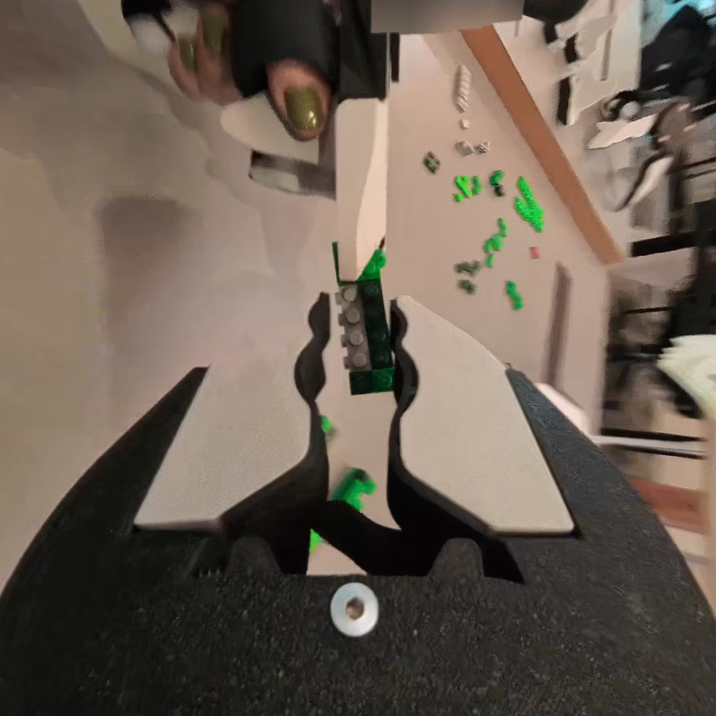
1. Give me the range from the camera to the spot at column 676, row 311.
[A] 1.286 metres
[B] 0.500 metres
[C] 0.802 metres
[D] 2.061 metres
D
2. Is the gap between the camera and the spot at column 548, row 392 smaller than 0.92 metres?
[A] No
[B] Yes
B
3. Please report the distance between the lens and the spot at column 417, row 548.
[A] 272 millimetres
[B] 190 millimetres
A
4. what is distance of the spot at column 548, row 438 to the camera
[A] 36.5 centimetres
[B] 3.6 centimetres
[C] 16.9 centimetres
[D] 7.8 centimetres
D
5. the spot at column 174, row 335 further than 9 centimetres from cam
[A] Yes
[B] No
A
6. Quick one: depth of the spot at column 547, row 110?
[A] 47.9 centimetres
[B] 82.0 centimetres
A
